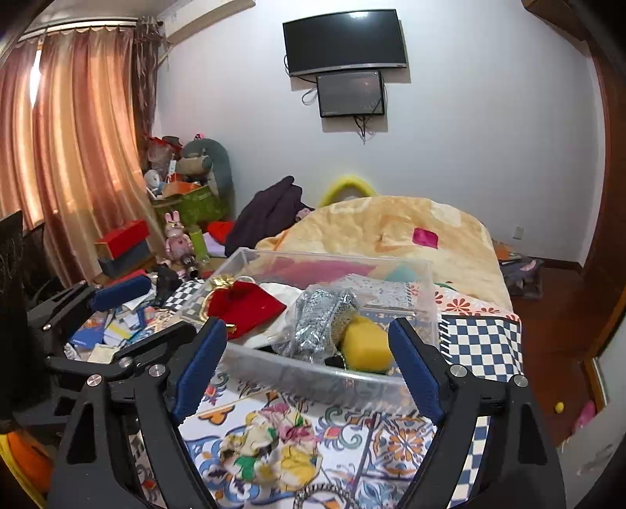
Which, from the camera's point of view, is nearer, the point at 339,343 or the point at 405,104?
the point at 339,343

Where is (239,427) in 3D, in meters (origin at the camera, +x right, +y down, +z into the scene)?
(-0.065, 0.163, 0.189)

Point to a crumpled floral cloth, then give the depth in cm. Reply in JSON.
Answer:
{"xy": [270, 446], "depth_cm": 16.2}

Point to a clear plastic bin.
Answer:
[324, 376]

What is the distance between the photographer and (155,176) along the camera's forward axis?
162.2cm

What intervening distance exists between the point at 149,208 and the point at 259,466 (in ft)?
6.160

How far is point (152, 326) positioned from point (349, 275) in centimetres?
31.8

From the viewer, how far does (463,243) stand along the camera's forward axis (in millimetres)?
644

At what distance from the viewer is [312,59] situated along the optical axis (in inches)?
43.37

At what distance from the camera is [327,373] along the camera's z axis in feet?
0.531

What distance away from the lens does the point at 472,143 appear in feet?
3.619

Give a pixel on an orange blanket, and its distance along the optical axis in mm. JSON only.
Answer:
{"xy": [391, 234], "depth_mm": 713}

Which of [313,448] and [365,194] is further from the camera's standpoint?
[365,194]

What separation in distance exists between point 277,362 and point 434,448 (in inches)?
5.84

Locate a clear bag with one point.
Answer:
(321,320)

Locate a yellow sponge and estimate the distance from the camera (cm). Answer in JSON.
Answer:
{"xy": [366, 348], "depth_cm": 18.6}

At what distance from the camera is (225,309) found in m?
0.235

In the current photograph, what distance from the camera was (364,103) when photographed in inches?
46.01

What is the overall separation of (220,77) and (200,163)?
71.1cm

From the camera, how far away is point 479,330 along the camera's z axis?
9.26 inches

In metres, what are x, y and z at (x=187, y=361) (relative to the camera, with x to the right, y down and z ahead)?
(-0.043, 0.037, 0.075)

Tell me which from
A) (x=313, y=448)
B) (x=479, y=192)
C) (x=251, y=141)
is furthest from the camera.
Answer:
(x=251, y=141)
